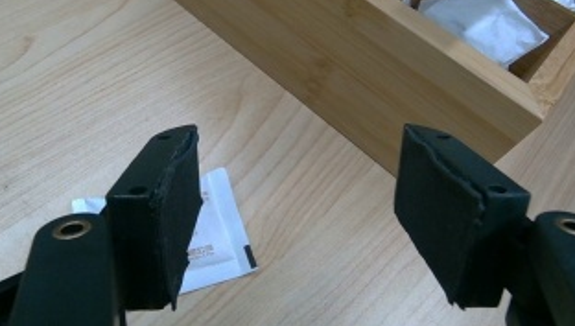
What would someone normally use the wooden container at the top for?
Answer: It is normally used for holding and organising small items.
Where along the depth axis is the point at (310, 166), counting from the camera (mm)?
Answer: 203
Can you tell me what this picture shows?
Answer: Two black gripper fingers are held open over a light wood-grain table, with a flat white packet partly behind the left finger and a wooden box holding white packets at the upper right.
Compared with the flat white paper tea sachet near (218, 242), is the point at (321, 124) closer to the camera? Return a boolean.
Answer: False
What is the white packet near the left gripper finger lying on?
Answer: A light wooden tabletop.
